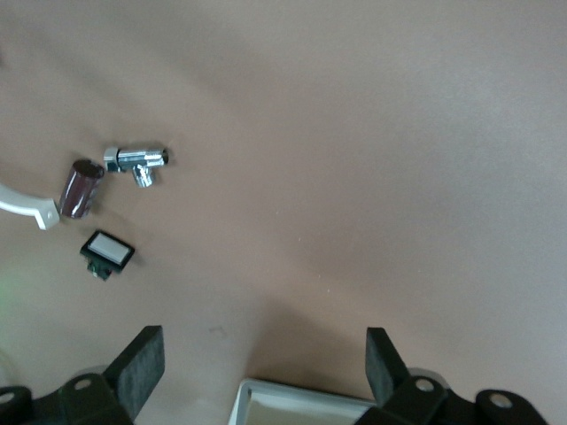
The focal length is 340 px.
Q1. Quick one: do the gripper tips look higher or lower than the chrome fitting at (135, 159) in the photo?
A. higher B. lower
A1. B

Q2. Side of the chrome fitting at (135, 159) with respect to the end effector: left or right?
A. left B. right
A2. A

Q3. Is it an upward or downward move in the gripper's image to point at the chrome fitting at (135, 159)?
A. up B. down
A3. A

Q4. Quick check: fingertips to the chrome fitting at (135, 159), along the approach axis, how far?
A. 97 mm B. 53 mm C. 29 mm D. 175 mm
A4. D

